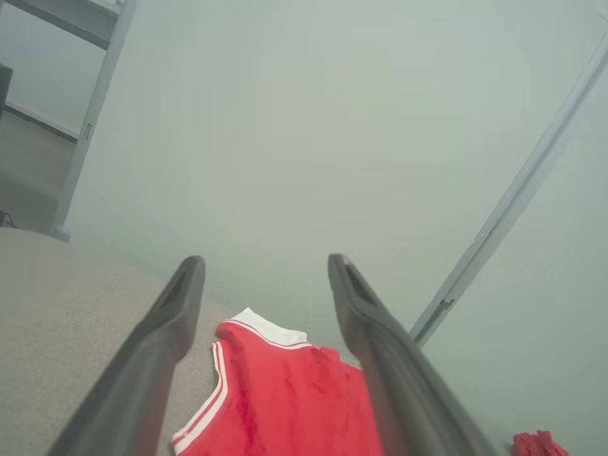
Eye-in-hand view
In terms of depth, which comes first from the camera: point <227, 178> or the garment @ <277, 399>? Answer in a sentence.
Between point <227, 178> and the garment @ <277, 399>, the lens is nearest to the garment @ <277, 399>.
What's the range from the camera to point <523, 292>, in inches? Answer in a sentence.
From the lens, point <523, 292> is about 35.4 inches away.
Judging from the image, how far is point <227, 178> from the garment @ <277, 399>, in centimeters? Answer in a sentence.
Between point <227, 178> and the garment @ <277, 399>, the distance is 51.5 centimeters.
